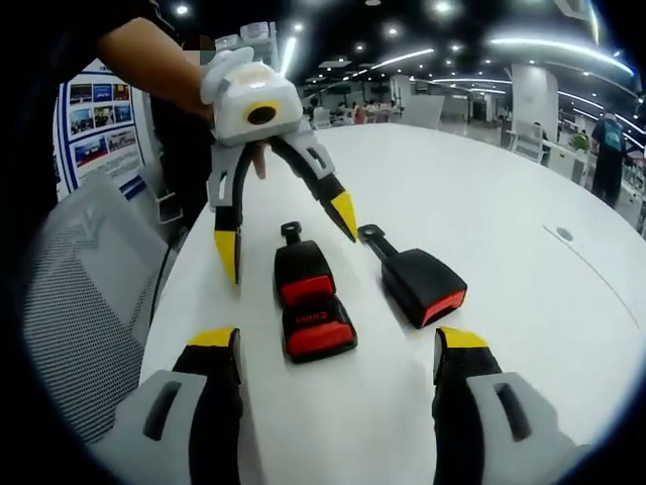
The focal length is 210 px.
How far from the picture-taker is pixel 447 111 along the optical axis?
426.0 centimetres

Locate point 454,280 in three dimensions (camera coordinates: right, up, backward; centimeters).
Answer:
(10.0, -3.4, -14.7)

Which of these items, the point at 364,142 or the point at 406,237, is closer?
the point at 406,237

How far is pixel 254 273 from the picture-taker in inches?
8.97

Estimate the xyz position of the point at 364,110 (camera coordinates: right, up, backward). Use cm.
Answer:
(82.1, 297.7, -430.4)

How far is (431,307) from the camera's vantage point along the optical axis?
137 mm

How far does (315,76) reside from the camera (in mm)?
5011

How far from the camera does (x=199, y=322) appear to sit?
17.1 cm

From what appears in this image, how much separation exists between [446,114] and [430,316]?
20.075 feet

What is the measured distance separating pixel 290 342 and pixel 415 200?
29.7 centimetres

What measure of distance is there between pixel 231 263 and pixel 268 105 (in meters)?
0.14

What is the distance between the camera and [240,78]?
4.80 inches

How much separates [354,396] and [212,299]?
0.17 meters

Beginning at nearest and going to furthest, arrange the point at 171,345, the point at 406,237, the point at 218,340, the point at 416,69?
the point at 218,340 → the point at 171,345 → the point at 406,237 → the point at 416,69

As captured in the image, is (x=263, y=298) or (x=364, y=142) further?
(x=364, y=142)

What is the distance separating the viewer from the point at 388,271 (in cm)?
18.4

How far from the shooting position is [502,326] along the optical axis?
0.13m

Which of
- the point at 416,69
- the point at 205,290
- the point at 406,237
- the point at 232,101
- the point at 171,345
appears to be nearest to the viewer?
the point at 232,101

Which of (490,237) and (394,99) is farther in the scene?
(394,99)

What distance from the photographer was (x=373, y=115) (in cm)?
428.3

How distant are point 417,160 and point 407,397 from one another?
22.75 inches

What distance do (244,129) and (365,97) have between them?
260.94 inches

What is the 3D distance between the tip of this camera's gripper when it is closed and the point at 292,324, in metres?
0.03

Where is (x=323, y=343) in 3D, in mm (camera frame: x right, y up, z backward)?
(-4, -70, -130)

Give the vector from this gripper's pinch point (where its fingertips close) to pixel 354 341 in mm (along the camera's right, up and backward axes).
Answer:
(14, -11, -12)

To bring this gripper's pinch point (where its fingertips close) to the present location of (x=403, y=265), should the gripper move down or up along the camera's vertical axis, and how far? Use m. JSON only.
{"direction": "up", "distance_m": 0.038}

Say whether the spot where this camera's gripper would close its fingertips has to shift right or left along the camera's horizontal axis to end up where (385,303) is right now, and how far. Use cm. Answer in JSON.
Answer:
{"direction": "right", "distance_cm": 4.4}
